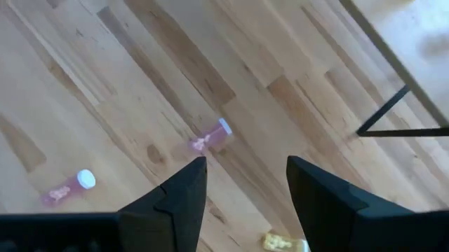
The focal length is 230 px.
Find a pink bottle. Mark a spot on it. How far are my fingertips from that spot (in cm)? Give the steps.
Where the fingertips would meet: pixel (250, 165), depth ≈ 10.9 cm
Pink bottle: pixel (80, 183), depth ≈ 30.7 cm
Forward = object depth - fingertip depth = 30.7 - 10.9 = 19.8 cm
Right of the fingertips ≈ -21.4 cm
Down from the fingertips ≈ 5.9 cm
Distance = sqrt(forward^2 + right^2 + down^2) = sqrt(19.8^2 + (-21.4)^2 + 5.9^2) = 29.7 cm
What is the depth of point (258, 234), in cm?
34.3
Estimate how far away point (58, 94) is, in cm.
32.2
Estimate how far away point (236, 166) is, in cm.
34.6
